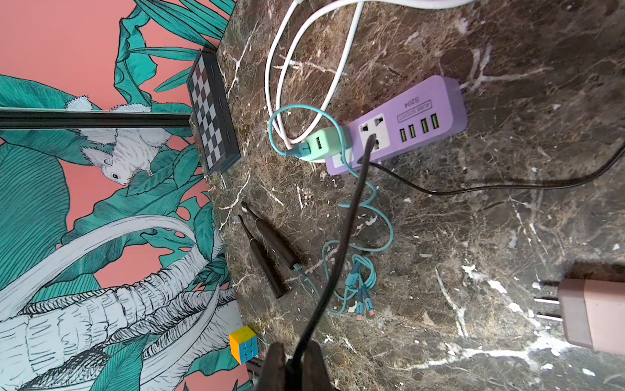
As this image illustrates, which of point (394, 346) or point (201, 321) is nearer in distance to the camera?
point (394, 346)

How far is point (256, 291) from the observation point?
25.04 inches

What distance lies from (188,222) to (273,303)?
381mm

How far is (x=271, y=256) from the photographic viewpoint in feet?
1.826

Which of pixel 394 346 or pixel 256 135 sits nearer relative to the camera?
pixel 394 346

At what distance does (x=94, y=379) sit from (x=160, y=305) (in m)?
0.189

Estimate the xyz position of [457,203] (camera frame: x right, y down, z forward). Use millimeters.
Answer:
(143, 8, 275)

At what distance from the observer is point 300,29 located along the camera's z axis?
375mm

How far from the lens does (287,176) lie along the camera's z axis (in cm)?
47.3

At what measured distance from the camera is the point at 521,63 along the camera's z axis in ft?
0.747

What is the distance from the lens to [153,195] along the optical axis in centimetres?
72.7

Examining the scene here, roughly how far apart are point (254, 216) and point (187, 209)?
0.338 metres

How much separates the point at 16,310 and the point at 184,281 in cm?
34.6

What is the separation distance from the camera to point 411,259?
319 mm

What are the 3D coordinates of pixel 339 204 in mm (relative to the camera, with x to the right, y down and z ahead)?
(38, 14, 388)

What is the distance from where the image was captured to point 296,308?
1.690 ft

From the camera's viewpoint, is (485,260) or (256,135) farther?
(256,135)

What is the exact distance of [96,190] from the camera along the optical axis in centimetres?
64.4

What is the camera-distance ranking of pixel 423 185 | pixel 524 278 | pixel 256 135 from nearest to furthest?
pixel 524 278
pixel 423 185
pixel 256 135

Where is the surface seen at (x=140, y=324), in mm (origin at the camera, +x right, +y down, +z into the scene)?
(-445, 311, 623)

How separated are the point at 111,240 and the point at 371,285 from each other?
0.666m

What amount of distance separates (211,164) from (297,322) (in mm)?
404

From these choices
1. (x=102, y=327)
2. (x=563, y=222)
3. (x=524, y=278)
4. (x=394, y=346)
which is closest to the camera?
(x=563, y=222)
